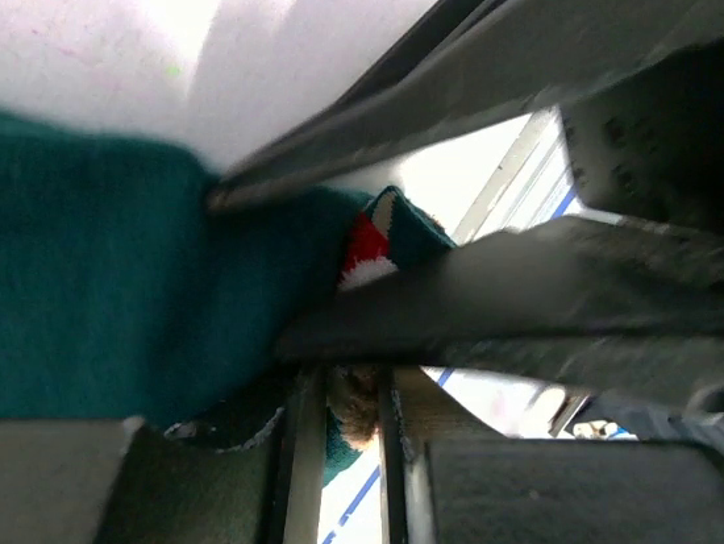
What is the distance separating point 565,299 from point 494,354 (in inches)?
0.58

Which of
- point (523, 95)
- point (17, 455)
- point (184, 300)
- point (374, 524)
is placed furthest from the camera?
point (374, 524)

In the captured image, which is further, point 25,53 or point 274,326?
point 274,326

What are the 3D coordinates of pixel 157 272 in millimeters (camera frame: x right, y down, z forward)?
(-34, 0, 86)

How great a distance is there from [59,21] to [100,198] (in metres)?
0.02

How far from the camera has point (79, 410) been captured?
8.8 centimetres

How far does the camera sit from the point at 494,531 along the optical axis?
1.19 inches

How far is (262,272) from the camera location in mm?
102

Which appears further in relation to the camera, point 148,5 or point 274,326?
point 274,326

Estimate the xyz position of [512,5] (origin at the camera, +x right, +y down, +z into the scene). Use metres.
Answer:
(0.018, -0.032, 0.061)

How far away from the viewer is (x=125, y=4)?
0.07 metres

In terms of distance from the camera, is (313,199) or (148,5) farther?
(313,199)

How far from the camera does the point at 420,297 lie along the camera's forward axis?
101 millimetres

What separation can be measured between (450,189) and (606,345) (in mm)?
101

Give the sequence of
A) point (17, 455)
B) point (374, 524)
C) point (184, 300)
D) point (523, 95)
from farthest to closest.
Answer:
1. point (374, 524)
2. point (184, 300)
3. point (523, 95)
4. point (17, 455)

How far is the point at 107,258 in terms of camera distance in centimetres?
8.0

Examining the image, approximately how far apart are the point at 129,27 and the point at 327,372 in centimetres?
8.0

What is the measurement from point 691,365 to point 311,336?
0.07 meters

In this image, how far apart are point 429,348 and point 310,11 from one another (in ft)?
0.21

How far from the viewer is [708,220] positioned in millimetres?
91

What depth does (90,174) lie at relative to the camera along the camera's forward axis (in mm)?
76

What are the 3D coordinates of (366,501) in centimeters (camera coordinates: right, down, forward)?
(0.3, 12.9, 28.8)

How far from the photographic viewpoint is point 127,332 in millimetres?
86
